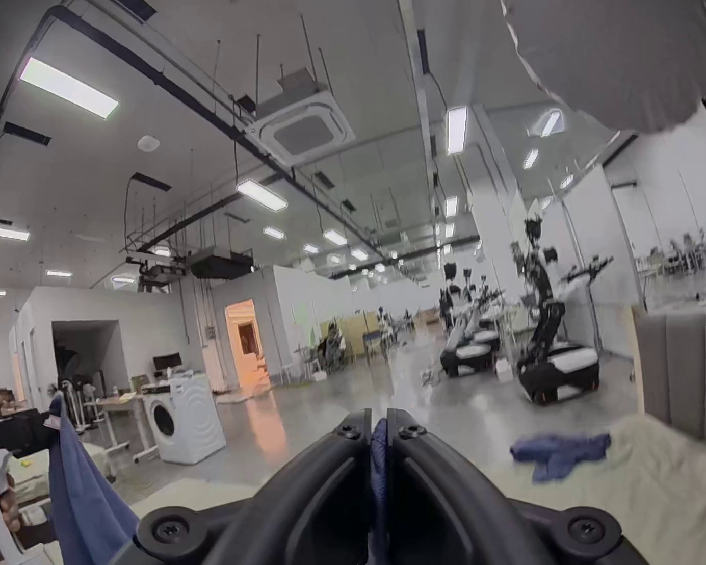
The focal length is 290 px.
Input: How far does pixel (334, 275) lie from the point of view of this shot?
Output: About 845 cm.
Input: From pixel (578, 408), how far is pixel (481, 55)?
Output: About 593 cm.
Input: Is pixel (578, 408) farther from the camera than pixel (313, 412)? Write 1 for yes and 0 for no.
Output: 0
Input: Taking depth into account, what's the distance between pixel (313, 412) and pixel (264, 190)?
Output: About 357 cm.
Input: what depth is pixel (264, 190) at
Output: About 457 cm.
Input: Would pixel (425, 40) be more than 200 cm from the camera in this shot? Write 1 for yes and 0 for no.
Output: 1
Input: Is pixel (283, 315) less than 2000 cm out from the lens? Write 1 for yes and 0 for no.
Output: 1
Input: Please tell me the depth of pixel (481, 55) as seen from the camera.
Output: About 409 cm.
